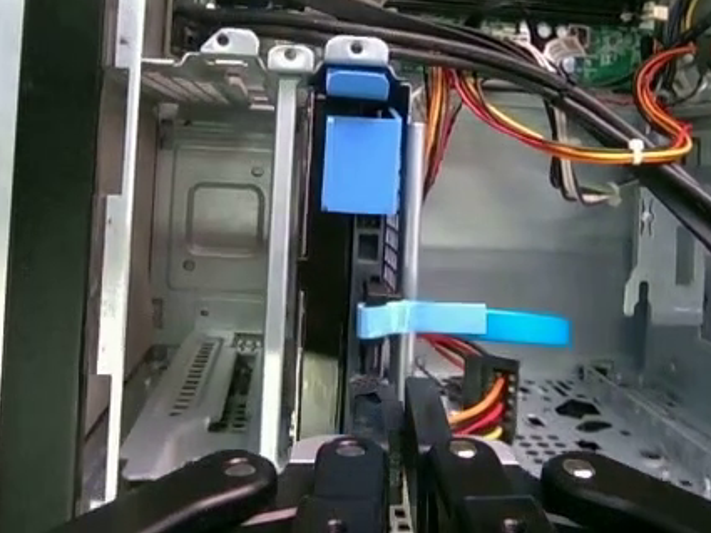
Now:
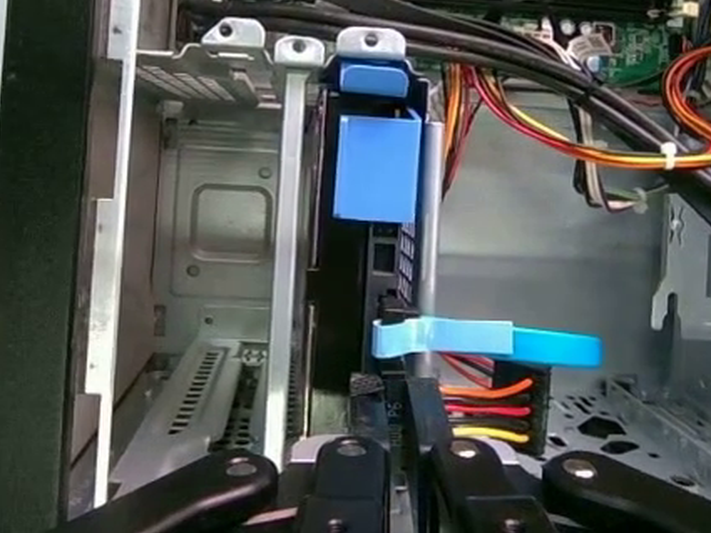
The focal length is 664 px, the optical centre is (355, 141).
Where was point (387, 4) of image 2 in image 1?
[372, 11]
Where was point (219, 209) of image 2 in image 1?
[214, 206]
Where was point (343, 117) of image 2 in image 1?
[330, 118]
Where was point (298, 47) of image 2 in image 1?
[289, 55]
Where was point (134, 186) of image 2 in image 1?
[138, 184]
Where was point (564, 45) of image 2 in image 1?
[541, 48]
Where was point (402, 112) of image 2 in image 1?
[384, 113]
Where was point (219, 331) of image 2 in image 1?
[215, 323]
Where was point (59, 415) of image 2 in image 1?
[75, 393]
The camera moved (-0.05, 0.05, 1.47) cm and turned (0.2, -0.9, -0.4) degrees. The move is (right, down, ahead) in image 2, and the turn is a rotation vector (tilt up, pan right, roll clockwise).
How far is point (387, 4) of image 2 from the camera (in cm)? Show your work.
Same point in image 1: (372, 11)
Lens distortion: small
With the camera's turn undone = (372, 11) rotated by (-0.2, 0.9, 0.4) degrees = (383, 13)
Parallax in y = 13 − 4 = 9 px, too small to triangulate
Depth ≈ 23.8 cm
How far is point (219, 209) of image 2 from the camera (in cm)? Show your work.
Same point in image 1: (214, 206)
Lens distortion: small
With the camera's turn undone = (214, 206) rotated by (-0.2, 0.9, 0.4) degrees = (224, 207)
Parallax in x = 224 − 219 = 5 px, too small to triangulate
Depth ≈ 31.4 cm
